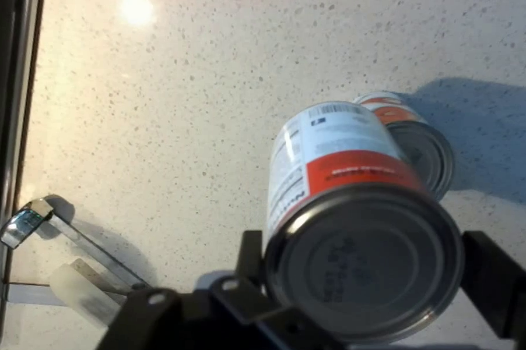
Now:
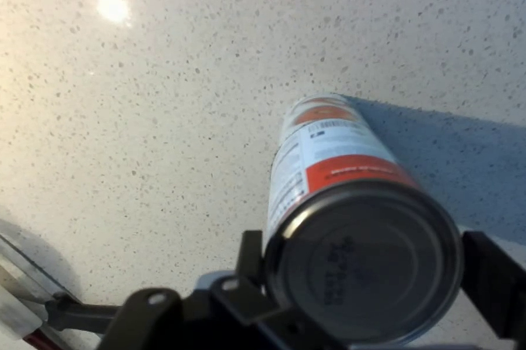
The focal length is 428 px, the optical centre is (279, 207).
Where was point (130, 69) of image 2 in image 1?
[200, 81]
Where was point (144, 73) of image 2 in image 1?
[212, 83]
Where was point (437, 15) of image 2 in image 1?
[480, 14]
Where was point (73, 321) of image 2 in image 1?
hidden
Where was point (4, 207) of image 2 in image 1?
[89, 210]
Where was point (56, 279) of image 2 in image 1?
[135, 272]
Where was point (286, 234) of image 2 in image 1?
moved
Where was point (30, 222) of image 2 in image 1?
[111, 223]
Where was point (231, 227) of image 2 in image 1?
hidden
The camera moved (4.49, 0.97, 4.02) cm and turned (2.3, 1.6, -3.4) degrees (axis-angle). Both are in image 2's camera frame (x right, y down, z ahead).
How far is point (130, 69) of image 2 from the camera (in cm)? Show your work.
Match in image 1: (200, 81)
Lens distortion: small
Corrected for the turn = (200, 81) rotated by (-2.3, -1.6, 3.4) degrees = (196, 94)
Parallax in x = 196 − 130 = 66 px
Pixels from centre = 196 − 279 = -83 px
Depth = (focal length × move right − pixels from centre × move ahead) ÷ parallax = (428 × 4.49 − (-83) × 4.02) ÷ 66 = (1921.72 − (-333.66)) ÷ 66 = 2255.38 ÷ 66 = 34.2 cm
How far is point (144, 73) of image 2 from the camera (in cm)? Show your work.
Match in image 1: (212, 83)
Lens distortion: small
Corrected for the turn = (212, 83) rotated by (-2.3, -1.6, 3.4) degrees = (207, 97)
Parallax in x = 207 − 144 = 63 px
Pixels from centre = 207 − 279 = -72 px
Depth = (focal length × move right − pixels from centre × move ahead) ÷ parallax = (428 × 4.49 − (-72) × 4.02) ÷ 63 = (1921.72 − (-289.44)) ÷ 63 = 2211.16 ÷ 63 = 35.1 cm
